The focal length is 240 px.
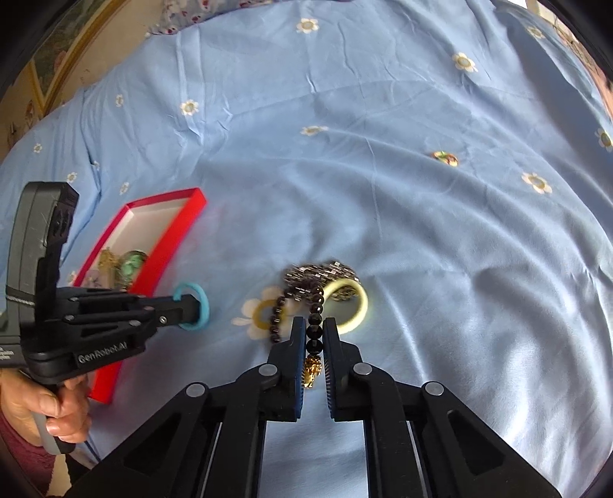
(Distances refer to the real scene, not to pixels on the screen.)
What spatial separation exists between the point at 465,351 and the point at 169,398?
19.6cm

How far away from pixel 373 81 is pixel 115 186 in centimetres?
79.2

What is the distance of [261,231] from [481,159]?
0.278 metres

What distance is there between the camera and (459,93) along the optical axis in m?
0.272

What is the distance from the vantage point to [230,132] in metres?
0.426

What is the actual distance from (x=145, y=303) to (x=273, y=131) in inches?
14.31

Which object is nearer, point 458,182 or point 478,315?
point 478,315

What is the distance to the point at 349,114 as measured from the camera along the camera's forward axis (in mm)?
334

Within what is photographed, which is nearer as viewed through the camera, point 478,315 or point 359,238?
point 478,315

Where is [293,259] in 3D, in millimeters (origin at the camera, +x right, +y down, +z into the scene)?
(-15, -2, 196)

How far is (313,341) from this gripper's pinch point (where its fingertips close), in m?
0.016

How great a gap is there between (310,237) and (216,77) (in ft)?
1.628

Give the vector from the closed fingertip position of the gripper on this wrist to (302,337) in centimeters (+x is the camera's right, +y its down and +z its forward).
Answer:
(-0.5, -0.5, -3.2)

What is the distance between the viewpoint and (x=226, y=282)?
196 millimetres

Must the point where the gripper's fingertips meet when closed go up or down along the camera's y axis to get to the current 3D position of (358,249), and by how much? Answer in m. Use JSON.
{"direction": "up", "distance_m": 0.047}

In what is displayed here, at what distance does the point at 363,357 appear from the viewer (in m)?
0.126

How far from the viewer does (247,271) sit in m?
0.199

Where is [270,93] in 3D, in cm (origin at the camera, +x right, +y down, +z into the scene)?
(-8.5, -35.1, 39.2)

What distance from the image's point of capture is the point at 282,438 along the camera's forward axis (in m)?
0.101

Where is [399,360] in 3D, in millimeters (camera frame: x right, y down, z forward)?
(49, 55, 119)

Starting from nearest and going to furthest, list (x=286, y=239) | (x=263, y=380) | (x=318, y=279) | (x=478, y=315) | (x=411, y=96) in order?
(x=263, y=380)
(x=478, y=315)
(x=318, y=279)
(x=286, y=239)
(x=411, y=96)

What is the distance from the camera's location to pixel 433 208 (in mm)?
172

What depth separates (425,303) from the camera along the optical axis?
0.447 ft

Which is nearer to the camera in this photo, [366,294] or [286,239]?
[366,294]

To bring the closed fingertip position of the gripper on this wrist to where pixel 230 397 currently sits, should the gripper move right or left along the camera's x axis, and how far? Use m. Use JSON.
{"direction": "left", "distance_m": 0.025}

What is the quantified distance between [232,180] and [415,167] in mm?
243

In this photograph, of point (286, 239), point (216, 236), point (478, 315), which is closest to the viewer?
point (478, 315)
